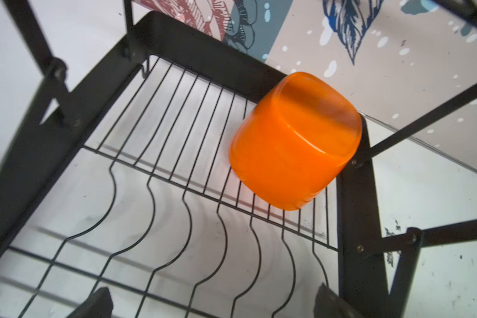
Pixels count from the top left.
The estimated width of the orange bowl is 9 cm.
